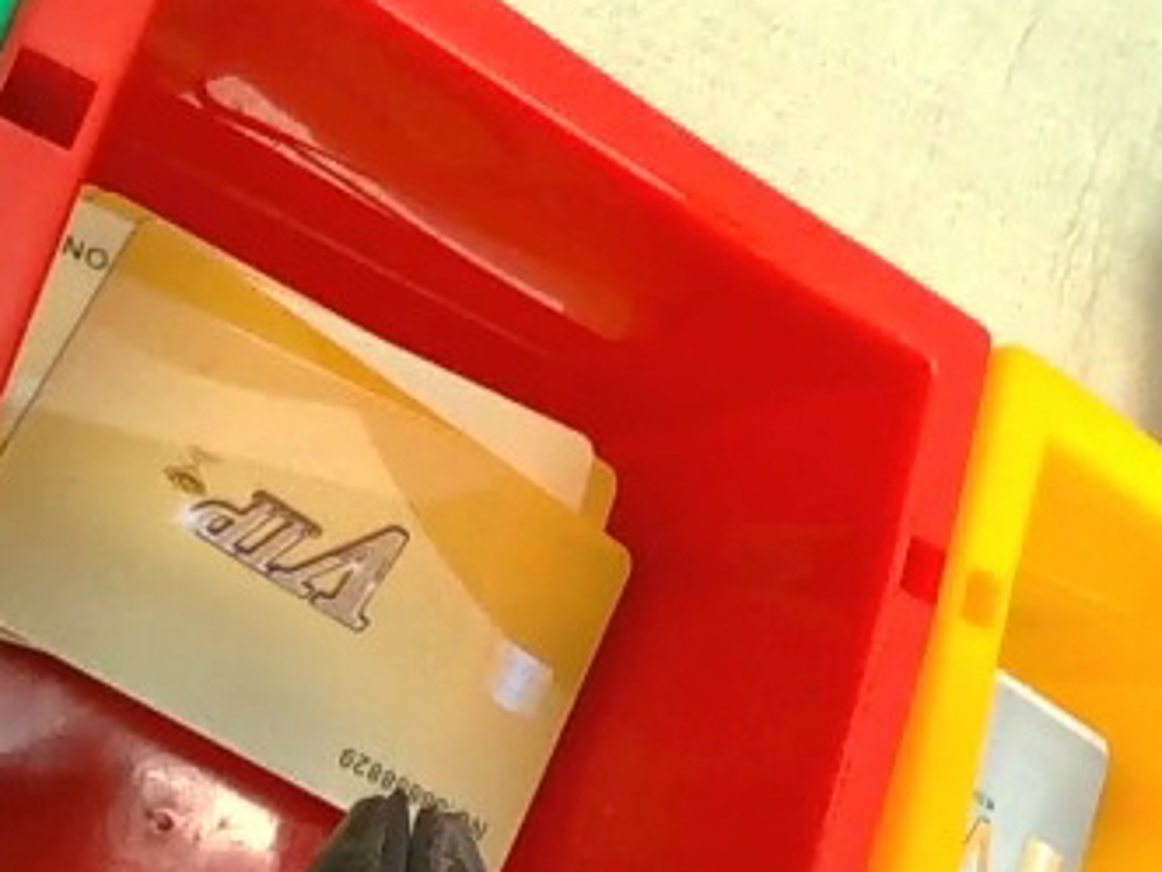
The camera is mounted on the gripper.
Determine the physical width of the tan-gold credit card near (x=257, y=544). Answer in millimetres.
51 millimetres.
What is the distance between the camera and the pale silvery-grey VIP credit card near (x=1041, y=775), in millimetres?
249 millimetres.
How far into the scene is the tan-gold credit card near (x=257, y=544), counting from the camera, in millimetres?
176 millimetres.
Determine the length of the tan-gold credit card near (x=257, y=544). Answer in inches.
3.3 inches.
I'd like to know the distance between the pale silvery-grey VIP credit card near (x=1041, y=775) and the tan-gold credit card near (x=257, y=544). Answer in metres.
0.155 metres.
